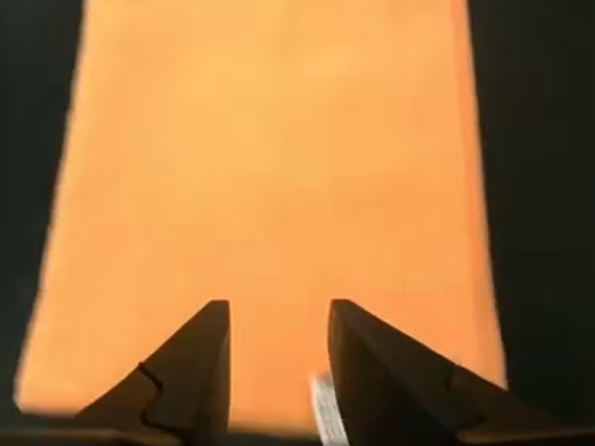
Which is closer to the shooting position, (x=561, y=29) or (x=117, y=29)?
(x=561, y=29)

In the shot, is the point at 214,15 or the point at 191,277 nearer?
the point at 191,277

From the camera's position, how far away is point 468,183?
187 mm

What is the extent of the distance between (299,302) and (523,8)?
0.14 m

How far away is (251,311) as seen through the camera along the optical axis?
0.18m

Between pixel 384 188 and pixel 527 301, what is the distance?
0.192 ft

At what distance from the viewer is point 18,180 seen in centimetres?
21.8

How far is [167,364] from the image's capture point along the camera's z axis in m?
0.07

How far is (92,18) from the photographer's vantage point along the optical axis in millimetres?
237

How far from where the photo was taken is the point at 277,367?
177 mm

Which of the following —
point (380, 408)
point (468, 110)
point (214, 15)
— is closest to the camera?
point (380, 408)

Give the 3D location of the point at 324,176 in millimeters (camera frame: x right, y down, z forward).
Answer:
(9, -17, 195)

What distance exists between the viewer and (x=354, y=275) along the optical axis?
183 millimetres

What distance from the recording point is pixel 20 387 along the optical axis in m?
0.19

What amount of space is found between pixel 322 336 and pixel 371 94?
0.302 feet

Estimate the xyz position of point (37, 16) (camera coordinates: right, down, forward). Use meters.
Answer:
(-0.127, -0.101, 0.244)

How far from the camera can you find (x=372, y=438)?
83 mm

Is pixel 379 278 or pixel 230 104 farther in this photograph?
pixel 230 104

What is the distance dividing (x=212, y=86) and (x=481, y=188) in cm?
11.0

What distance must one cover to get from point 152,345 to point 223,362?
11.0 cm

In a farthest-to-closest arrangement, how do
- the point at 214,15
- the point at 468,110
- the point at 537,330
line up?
the point at 214,15
the point at 468,110
the point at 537,330

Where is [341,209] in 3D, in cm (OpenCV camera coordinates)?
(1.5, -0.5, 19.1)

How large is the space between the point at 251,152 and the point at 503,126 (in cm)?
9.0
